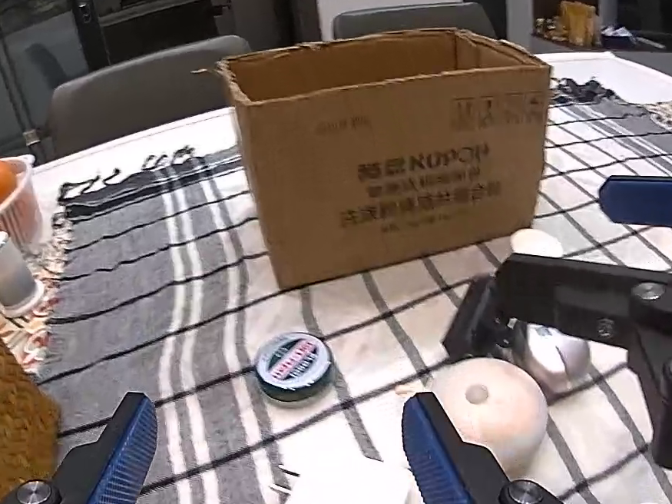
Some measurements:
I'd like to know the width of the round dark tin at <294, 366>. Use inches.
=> About 2 inches.
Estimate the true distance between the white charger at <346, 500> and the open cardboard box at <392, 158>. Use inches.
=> Just about 8 inches.
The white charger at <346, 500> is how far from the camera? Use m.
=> Estimated at 0.21 meters.
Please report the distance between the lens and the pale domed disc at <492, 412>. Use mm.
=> It's roughly 217 millimeters from the lens.
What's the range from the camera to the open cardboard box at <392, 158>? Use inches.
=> It's 12 inches away.
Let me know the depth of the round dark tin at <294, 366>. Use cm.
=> Around 28 centimeters.
